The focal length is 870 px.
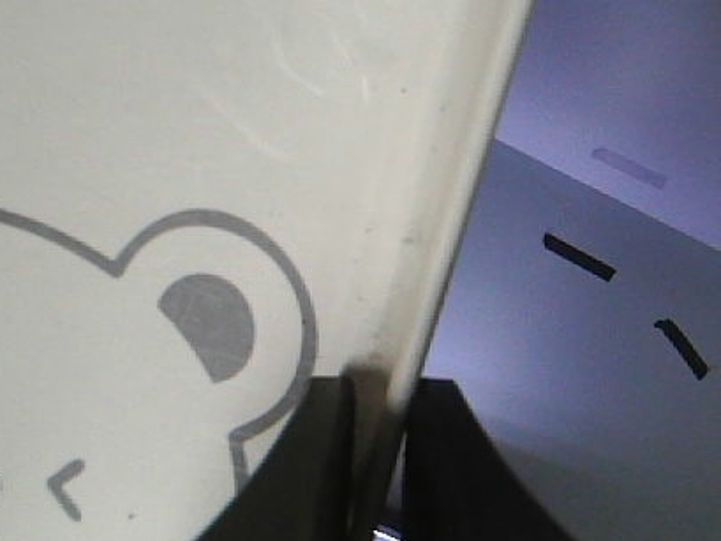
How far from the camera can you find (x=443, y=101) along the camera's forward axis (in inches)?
5.01

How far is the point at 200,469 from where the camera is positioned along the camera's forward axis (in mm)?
141

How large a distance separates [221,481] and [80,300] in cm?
3.9

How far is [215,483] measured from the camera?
0.141 meters

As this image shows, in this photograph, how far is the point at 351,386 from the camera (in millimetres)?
114

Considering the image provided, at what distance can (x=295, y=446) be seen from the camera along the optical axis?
0.097 m

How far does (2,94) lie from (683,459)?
1022mm

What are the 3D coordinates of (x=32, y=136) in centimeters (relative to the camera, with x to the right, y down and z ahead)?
(-5.6, -2.3, 15.1)

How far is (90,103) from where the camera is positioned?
5.76 inches

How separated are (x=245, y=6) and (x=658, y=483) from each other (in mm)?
1022

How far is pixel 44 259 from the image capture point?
152 millimetres

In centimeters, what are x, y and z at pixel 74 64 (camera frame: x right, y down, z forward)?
(-4.8, -3.5, 14.6)

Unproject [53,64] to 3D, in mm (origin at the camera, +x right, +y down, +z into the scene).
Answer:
(-52, -35, 148)

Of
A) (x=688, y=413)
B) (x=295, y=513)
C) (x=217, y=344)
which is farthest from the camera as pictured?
(x=688, y=413)

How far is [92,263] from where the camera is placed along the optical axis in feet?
0.487

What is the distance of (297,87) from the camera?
0.136m

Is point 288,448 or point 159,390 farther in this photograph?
point 159,390

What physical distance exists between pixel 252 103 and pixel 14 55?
45 mm

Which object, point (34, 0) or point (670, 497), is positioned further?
point (670, 497)

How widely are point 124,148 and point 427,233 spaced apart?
54 millimetres

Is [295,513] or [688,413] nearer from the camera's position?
[295,513]

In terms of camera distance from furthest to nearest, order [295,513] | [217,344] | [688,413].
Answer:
[688,413] > [217,344] > [295,513]
